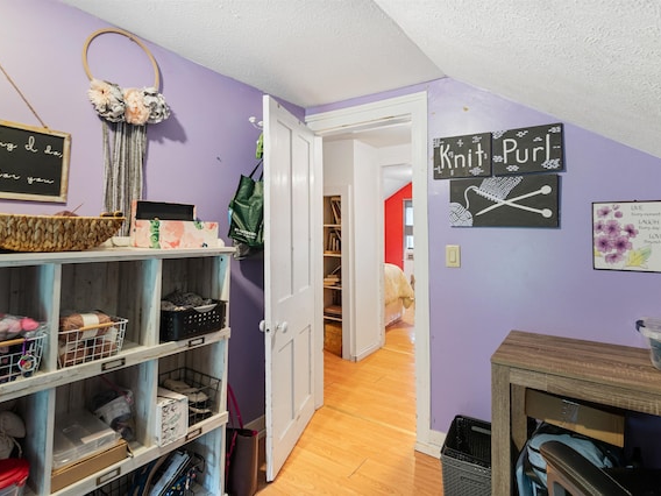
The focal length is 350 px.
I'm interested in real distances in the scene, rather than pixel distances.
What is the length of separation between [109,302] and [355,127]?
1734 mm

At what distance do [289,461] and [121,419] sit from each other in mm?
1020

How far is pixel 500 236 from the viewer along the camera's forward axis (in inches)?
72.8

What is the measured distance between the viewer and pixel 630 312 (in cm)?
155

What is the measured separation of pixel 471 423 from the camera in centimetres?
188

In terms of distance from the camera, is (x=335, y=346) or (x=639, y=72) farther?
(x=335, y=346)

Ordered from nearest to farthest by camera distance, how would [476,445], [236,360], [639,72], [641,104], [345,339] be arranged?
[639,72] < [641,104] < [476,445] < [236,360] < [345,339]

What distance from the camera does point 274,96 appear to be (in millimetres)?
2328

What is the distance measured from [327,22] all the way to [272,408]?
1811 mm

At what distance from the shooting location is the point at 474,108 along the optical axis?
1902 mm

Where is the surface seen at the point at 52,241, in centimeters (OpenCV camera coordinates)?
(-82, -2, 106)

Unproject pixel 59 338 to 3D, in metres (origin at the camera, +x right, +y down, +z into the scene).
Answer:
(-0.85, 0.28, 1.13)

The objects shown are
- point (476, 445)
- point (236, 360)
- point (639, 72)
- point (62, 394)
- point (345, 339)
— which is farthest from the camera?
point (345, 339)

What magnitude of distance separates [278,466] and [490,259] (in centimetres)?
159

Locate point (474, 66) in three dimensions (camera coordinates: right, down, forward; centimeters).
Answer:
(62, -78, 150)

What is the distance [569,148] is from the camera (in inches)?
65.5

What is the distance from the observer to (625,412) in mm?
1442

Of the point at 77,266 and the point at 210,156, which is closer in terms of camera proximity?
the point at 77,266

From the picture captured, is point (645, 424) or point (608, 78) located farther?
point (645, 424)

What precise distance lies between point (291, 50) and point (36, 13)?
0.98 meters

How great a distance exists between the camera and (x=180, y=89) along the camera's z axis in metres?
1.81

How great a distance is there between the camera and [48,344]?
108cm

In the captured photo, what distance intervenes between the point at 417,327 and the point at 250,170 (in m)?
1.40
